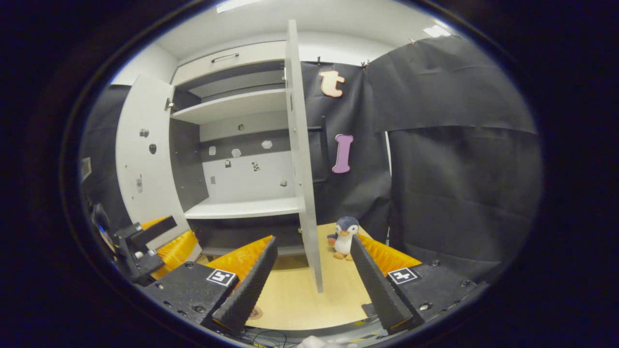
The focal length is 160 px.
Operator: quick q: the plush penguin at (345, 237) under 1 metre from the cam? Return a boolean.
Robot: True
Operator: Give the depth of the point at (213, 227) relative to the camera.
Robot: 0.671 metres from the camera.
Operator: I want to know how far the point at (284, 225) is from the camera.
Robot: About 0.782 metres from the camera.
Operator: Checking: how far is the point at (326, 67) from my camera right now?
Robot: It's about 0.896 metres away.
